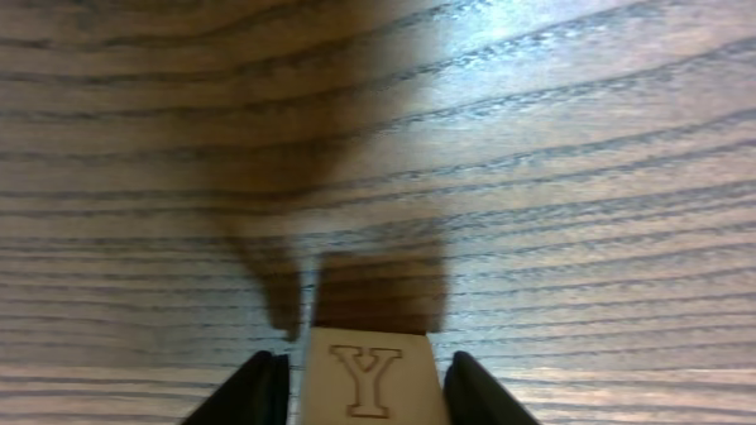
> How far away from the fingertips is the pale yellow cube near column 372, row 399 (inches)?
0.6 inches
